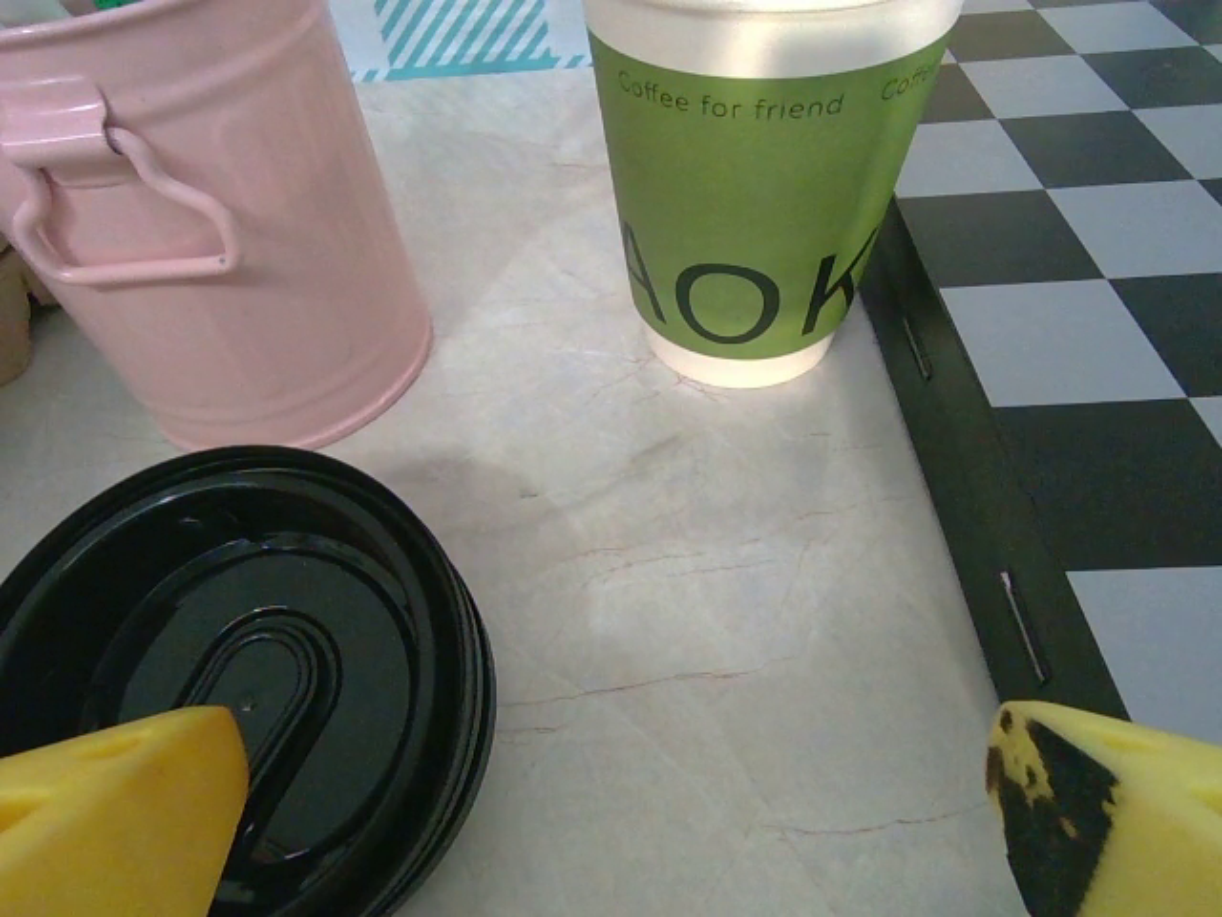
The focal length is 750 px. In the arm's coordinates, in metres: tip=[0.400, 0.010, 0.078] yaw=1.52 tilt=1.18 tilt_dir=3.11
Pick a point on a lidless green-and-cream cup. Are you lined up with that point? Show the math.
Lidless green-and-cream cup: pixel (760, 119)
Spot straight below the gripper: (631, 875)
Gap right in the image ≈ 0.031 m
Gap up in the image ≈ 0.116 m
Image right, in the arm's axes = (cos(yaw), sin(yaw)) = (cos(1.52), sin(1.52)) = (0.051, 0.999)
Image up, in the arm's axes = (-sin(yaw), cos(yaw)) = (-0.999, 0.051)
Move = gap right · image right + gap up · image up = 0.031 · (0.051, 0.999) + 0.116 · (-0.999, 0.051) = (-0.114, 0.037) m
Target = tip + move = (0.400, 0.010) + (-0.114, 0.037) = (0.286, 0.047) m
Distance to move = √((-0.114)² + 0.037²) = 0.120 m
Lined up (within 0.02 m)? 0.120 ≥ 0.02, so no
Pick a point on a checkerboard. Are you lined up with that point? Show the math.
Checkerboard: pixel (1058, 195)
Spot straight below the gripper: (631, 875)
Gap right in the image ≈ 0.121 m
Gap up in the image ≈ 0.153 m
Image right, in the arm's axes = (cos(yaw), sin(yaw)) = (cos(1.52), sin(1.52)) = (0.051, 0.999)
Image up, in the arm's axes = (-sin(yaw), cos(yaw)) = (-0.999, 0.051)
Move = gap right · image right + gap up · image up = 0.121 · (0.051, 0.999) + 0.153 · (-0.999, 0.051) = (-0.147, 0.129) m
Target = tip + move = (0.400, 0.010) + (-0.147, 0.129) = (0.253, 0.139) m
Distance to move = √((-0.147)² + 0.129²) = 0.196 m
Lined up (within 0.02 m)? 0.196 ≥ 0.02, so no
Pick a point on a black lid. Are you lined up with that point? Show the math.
Black lid: pixel (260, 581)
Spot straight below the gripper: (631, 875)
Gap right in the image ≈ -0.073 m
Gap up in the image ≈ 0.047 m
Image right, in the arm's axes = (cos(yaw), sin(yaw)) = (cos(1.52), sin(1.52)) = (0.051, 0.999)
Image up, in the arm's axes = (-sin(yaw), cos(yaw)) = (-0.999, 0.051)
Move = gap right · image right + gap up · image up = -0.073 · (0.051, 0.999) + 0.047 · (-0.999, 0.051) = (-0.051, -0.071) m
Target = tip + move = (0.400, 0.010) + (-0.051, -0.071) = (0.349, -0.061) m
Distance to move = √((-0.051)² + (-0.071)²) = 0.087 m
Lined up (within 0.02 m)? 0.087 ≥ 0.02, so no
